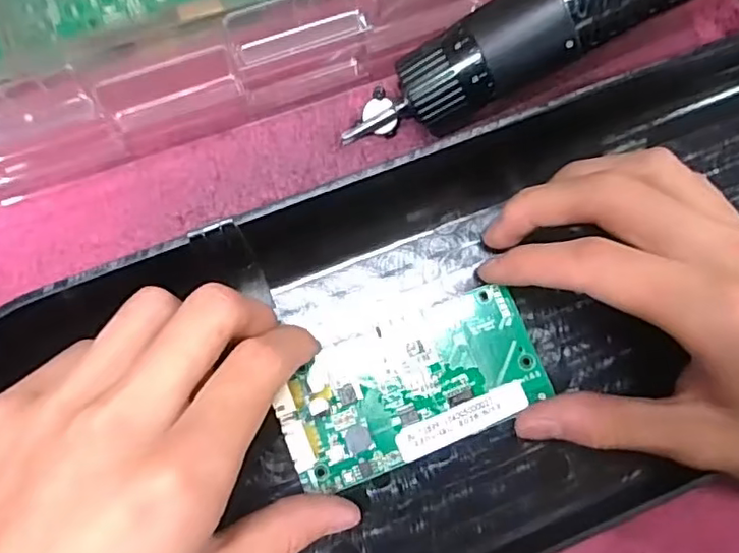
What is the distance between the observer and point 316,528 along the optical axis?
20.1 centimetres

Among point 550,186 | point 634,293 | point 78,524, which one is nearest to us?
point 78,524

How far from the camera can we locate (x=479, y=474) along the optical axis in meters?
0.227

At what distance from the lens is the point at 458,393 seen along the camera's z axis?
224 mm

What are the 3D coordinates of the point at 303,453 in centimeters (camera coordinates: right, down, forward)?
(-2.3, 6.2, 21.6)

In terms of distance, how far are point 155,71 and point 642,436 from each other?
22.1cm

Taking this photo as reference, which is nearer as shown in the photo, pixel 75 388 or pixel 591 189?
pixel 75 388

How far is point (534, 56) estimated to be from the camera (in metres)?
0.223

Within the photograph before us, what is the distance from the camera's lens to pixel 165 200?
24.3 cm

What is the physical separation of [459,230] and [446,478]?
0.304 ft

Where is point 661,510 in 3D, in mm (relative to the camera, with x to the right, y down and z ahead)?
(107, 86, 229)

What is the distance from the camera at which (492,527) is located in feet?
0.734

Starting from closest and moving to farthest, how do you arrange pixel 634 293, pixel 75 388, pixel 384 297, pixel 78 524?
pixel 78 524 → pixel 75 388 → pixel 634 293 → pixel 384 297

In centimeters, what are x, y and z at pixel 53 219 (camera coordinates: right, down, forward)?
(-12.1, -2.2, 23.9)

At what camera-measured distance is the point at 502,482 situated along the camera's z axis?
227 millimetres

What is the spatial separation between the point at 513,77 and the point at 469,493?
152mm

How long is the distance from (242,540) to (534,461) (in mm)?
108

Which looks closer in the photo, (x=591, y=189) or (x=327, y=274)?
(x=591, y=189)

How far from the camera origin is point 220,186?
0.246m

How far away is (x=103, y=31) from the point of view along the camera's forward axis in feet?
0.762

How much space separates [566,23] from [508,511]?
0.174 m

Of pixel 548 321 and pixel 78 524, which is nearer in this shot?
pixel 78 524
